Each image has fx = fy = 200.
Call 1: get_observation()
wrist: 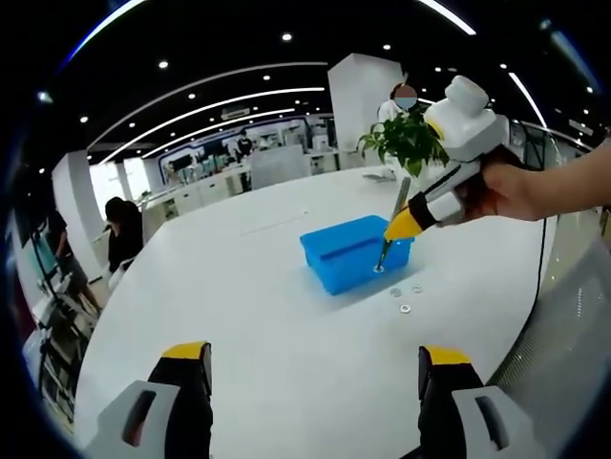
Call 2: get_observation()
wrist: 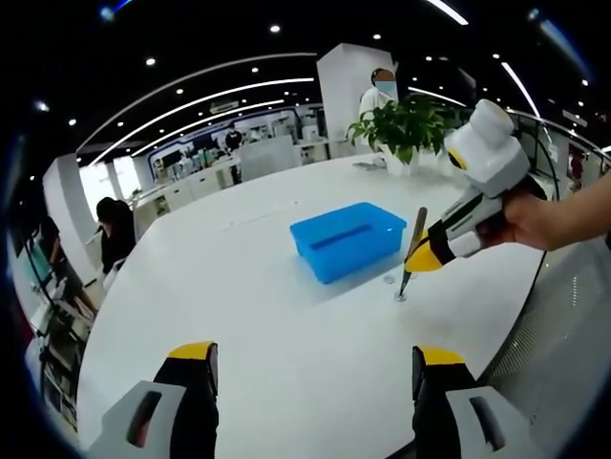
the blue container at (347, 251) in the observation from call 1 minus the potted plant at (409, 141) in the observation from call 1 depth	-0.156 m
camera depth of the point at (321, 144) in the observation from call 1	3.253 m
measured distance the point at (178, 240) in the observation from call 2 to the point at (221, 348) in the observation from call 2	0.479 m
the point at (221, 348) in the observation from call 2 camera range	0.222 m
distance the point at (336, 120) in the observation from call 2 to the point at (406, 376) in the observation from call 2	3.557 m
